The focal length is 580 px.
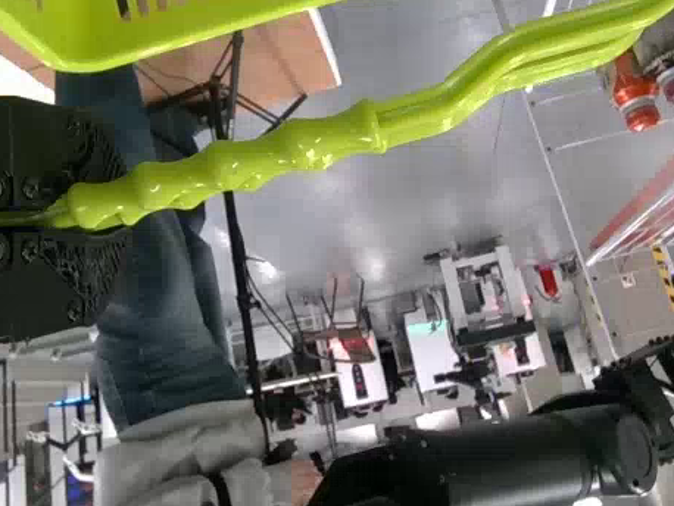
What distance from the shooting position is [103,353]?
3.934 feet

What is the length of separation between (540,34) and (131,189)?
4.96 inches

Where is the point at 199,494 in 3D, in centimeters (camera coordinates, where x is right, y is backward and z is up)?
(-25.7, -109.9, -45.2)

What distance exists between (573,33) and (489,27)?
1.850 meters

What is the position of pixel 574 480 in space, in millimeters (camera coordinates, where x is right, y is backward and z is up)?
(186, -464, -178)

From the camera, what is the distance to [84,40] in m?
0.340

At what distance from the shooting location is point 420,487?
0.445 meters

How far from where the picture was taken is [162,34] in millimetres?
348

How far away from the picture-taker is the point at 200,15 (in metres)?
0.347

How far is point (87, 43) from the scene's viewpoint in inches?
13.46

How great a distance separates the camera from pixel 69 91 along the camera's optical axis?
116.3 cm

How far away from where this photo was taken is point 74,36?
13.14 inches

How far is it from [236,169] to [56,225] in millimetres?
57

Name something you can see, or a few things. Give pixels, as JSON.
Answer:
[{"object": "green basket", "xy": [52, 25]}]

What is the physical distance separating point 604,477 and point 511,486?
81mm
